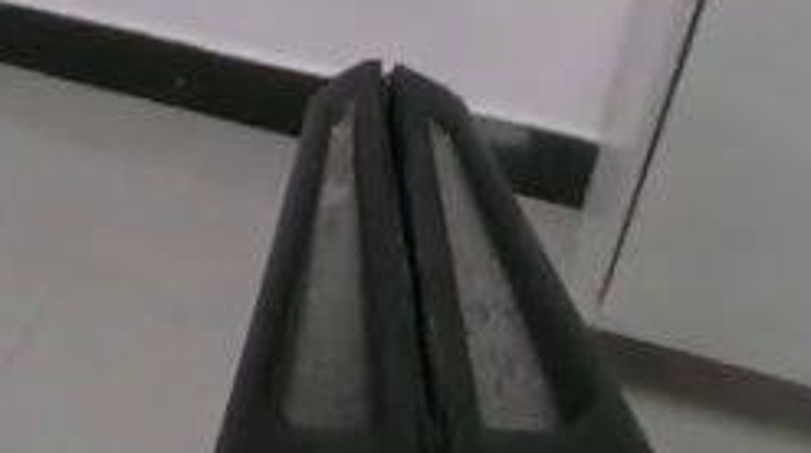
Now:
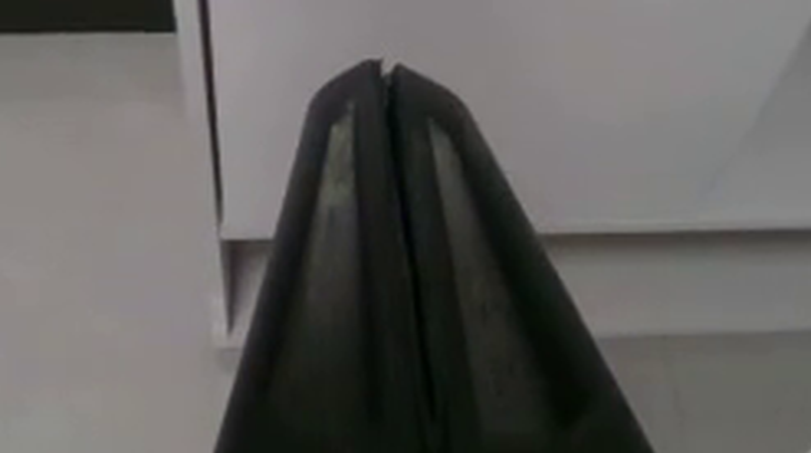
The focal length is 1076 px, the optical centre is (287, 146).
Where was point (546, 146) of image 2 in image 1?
out of view
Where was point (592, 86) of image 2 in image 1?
out of view
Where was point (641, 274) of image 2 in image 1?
out of view
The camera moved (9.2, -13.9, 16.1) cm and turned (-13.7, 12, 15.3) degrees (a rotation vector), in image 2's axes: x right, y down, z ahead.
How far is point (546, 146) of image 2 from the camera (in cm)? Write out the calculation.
In image 1: out of view, so can't triangulate
Estimated depth ~ 51.9 cm
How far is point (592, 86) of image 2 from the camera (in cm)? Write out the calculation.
In image 1: out of view, so can't triangulate
Estimated depth ~ 48.7 cm
